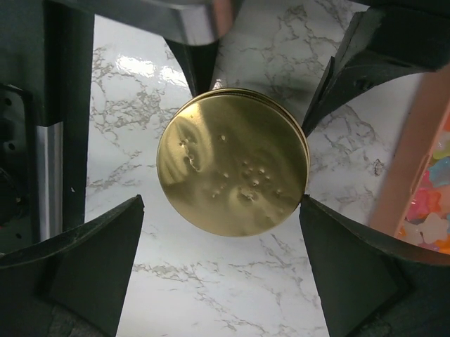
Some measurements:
the round gold metal lid - width ... 81 mm
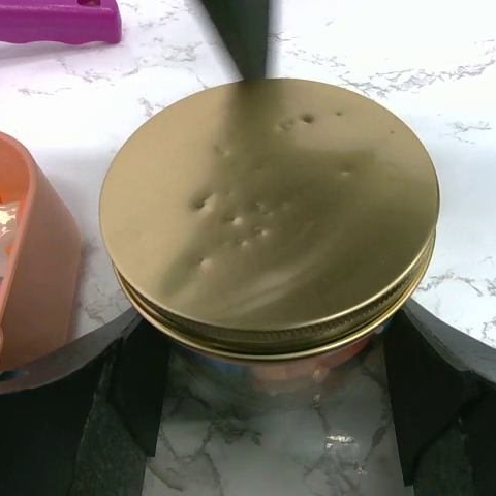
the dented round gold lid - width ... 77 mm
